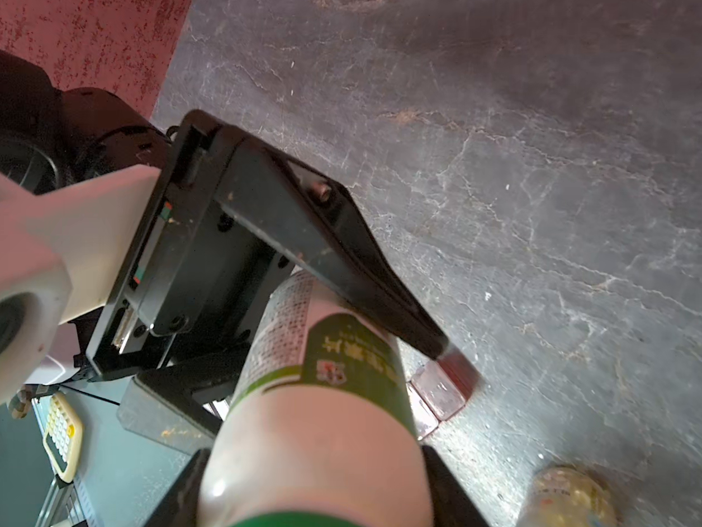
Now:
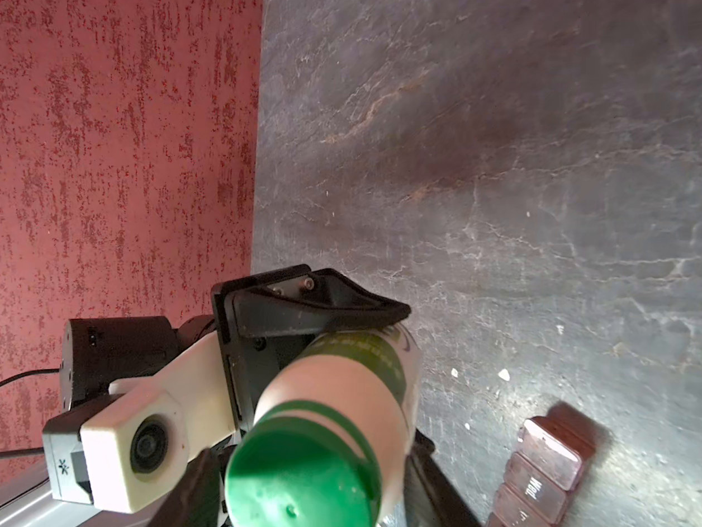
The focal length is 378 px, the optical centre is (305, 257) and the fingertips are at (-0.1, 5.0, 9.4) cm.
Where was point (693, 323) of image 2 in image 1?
[594, 327]
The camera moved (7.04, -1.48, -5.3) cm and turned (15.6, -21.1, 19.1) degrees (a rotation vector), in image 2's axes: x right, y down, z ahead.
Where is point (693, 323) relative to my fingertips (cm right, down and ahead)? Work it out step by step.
Same point in image 1: (594, 327)
Lens distortion: small
Without the rotation = (594, 327) rotated by (-15.6, 21.1, -19.1) degrees = (1001, 312)
Shift in x = 1001 - 693 = 308 px
Pixels from centre = 1001 - 305 = 696 px
Depth = (focal length * move right - pixels from centre * move ahead) / shift = (378 * 7.04 - 696 * (-5.3)) / 308 = (2661.12 - (-3688.8)) / 308 = 6349.92 / 308 = 20.6 cm
Right of the camera ~ 21.2 cm
Down from the camera ~ 3.4 cm
From the fingertips = (right, down, depth) - fingertips = (21.2, 3.4, 20.6) - (-0.1, 5.0, 9.4) = (21.3, -1.6, 11.2) cm
Would the fingertips close on that exact spot? no
